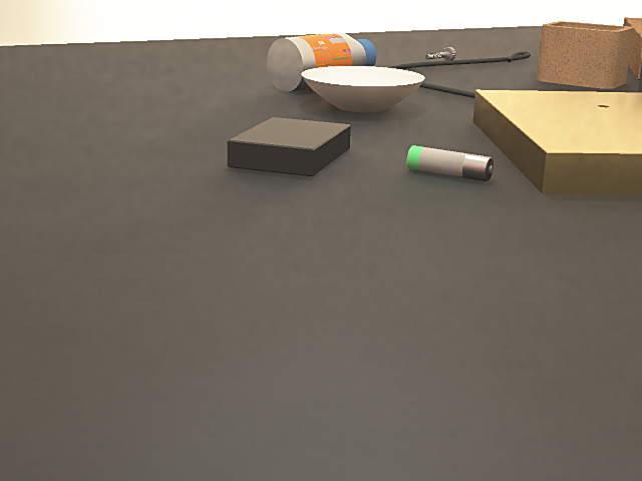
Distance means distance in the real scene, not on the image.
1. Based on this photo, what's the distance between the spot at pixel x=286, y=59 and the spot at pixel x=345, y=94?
Around 11.4 cm.
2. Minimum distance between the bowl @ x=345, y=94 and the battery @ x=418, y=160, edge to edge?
Around 13.8 cm.
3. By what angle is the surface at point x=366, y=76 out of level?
Around 47 degrees.
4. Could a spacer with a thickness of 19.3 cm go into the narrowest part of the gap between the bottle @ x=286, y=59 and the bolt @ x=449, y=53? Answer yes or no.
No.
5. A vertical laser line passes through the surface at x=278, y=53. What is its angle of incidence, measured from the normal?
Around 90 degrees.
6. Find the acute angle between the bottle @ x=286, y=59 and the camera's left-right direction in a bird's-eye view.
Around 45 degrees.
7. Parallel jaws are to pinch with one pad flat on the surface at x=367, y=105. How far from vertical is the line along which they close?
Around 36 degrees.
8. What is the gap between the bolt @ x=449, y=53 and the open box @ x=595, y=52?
Around 11.3 cm.
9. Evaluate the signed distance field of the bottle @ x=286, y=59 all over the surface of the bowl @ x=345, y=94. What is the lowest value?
Around 2.0 cm.
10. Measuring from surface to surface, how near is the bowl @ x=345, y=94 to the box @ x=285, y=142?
Around 9.3 cm.
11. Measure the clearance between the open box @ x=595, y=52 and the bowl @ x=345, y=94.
Around 18.6 cm.
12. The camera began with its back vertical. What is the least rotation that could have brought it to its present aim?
Around 19 degrees.
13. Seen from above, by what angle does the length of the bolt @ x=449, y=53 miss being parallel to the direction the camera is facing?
Around 46 degrees.
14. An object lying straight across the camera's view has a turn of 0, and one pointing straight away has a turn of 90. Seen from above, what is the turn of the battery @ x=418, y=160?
Around 30 degrees.
